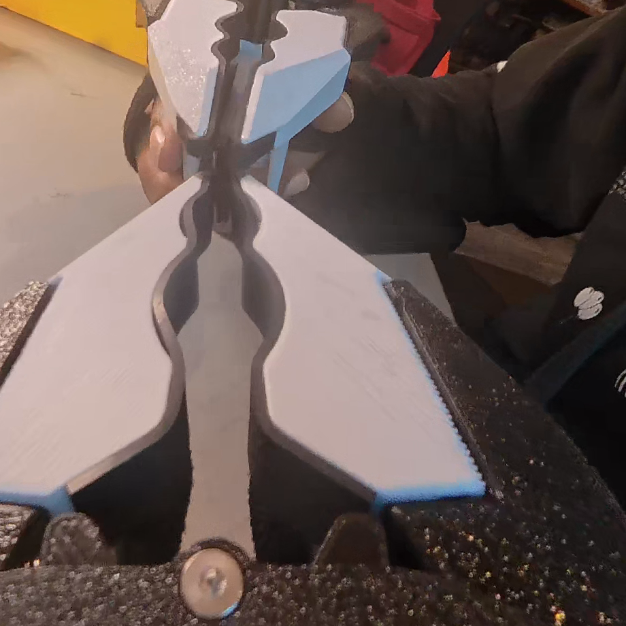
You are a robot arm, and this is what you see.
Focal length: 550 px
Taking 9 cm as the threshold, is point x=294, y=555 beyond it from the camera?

yes

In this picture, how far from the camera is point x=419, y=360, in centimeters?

8.7 cm

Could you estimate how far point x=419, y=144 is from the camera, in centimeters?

37.2 cm

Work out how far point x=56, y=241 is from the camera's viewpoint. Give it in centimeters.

25.8 cm

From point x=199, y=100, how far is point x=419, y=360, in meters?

0.083 m

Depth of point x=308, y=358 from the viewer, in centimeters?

8.5 cm

